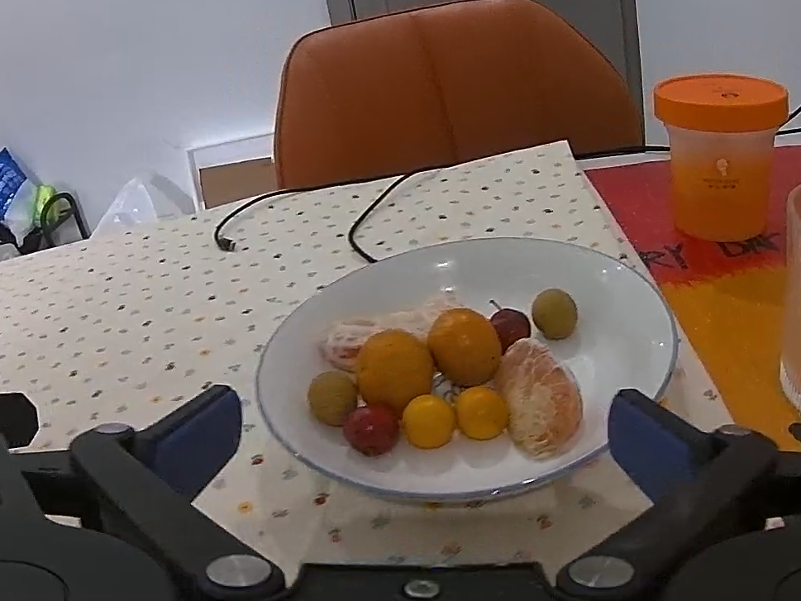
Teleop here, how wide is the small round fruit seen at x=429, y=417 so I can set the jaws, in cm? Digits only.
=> 2.4
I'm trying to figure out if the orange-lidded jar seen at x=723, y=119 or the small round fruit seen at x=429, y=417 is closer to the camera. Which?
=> small round fruit
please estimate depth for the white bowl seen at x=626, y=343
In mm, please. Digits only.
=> 297
